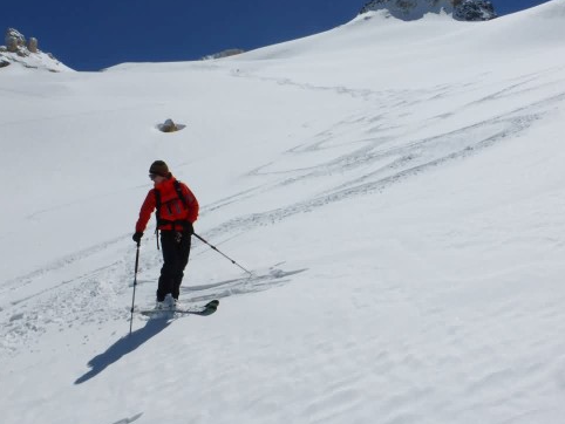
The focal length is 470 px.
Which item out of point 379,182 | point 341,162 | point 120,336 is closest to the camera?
point 120,336

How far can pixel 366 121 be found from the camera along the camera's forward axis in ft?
75.6

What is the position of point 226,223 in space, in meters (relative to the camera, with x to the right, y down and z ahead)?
(-1.32, 0.26, 11.35)

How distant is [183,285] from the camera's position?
24.7 ft

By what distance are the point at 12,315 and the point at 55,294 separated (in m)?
0.88

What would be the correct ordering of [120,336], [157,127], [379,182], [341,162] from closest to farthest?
[120,336]
[379,182]
[341,162]
[157,127]

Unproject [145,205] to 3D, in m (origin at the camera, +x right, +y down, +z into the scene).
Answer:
(-1.77, -0.09, 6.19)

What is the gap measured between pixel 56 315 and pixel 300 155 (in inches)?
497

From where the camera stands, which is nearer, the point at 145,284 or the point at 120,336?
the point at 120,336

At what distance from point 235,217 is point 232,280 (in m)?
4.78

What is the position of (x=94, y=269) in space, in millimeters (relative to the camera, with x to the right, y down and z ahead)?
(-4023, 1236, 10278)

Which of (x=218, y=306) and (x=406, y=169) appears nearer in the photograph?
(x=218, y=306)

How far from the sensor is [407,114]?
21663 mm

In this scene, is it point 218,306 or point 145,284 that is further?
point 145,284

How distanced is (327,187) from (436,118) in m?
7.70

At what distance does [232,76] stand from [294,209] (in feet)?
125

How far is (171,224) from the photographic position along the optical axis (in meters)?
6.35

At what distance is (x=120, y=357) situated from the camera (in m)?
5.44

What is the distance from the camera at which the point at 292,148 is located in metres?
20.8

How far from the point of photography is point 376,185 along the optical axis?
10.9 metres

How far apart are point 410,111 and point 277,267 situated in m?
17.1

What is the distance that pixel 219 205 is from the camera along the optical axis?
45.9 ft

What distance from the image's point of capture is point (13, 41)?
221 ft
